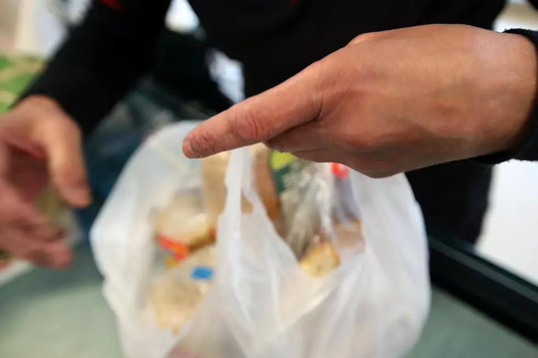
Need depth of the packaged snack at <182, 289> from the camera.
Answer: About 25.2 inches
